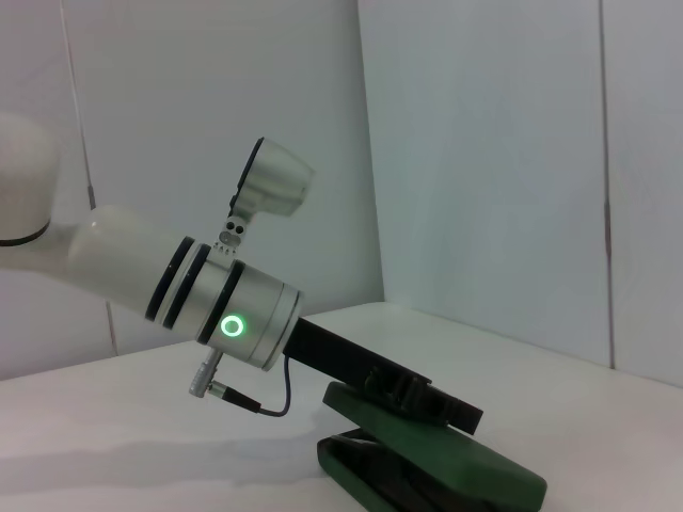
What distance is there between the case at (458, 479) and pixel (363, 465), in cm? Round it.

10 centimeters

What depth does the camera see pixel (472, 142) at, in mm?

748 millimeters

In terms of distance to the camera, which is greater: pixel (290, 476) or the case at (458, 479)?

Pixel (290, 476)

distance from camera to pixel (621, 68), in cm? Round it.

57 centimeters

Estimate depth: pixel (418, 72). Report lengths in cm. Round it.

81 centimeters

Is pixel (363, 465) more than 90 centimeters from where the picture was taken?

No

